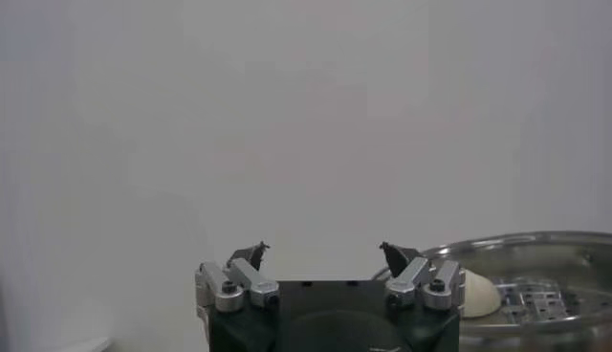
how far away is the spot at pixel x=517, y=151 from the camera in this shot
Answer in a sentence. The spot at pixel x=517, y=151 is at a depth of 678 mm.
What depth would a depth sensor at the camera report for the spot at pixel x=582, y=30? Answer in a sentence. The spot at pixel x=582, y=30 appears at a camera distance of 683 mm.
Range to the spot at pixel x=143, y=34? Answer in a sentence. The distance between the lens and the spot at pixel x=143, y=34 is 683 mm.
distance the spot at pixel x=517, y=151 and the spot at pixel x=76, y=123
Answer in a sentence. Measured in 3D, the distance from the spot at pixel x=517, y=151 to the spot at pixel x=76, y=123 is 967 mm.
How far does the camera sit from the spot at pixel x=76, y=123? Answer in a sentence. Along the camera's viewing axis, the spot at pixel x=76, y=123 is 683 mm out.
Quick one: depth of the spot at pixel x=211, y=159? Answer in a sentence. The distance between the lens and the spot at pixel x=211, y=159 is 695 mm.
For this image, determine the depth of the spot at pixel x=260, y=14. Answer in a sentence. The distance between the camera and the spot at pixel x=260, y=14 comes out to 691 mm.
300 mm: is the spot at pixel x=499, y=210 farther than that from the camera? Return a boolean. True
